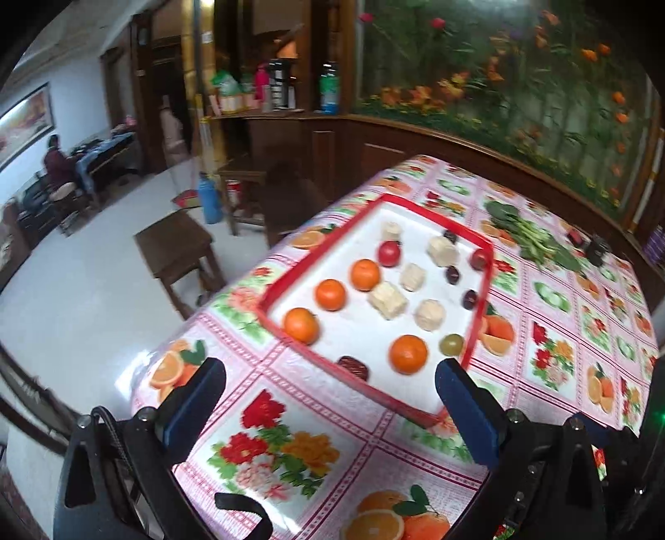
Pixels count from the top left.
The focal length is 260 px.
what is distance between the point at (351, 201) and the point at (156, 246)
Measure in millimetres. Roughly is fine. Answer in a sentence. The distance separating the point at (351, 201) and the point at (156, 246) is roughly 768 millimeters.
In the actual world, the point at (336, 264) is how far from the point at (386, 469), in millimetres? Roughly is fine. Answer in a sentence. Between the point at (336, 264) and the point at (386, 469), the distance is 237 millimeters.
Is the gap between the camera and the point at (450, 321) smaller than 500 millimeters? yes
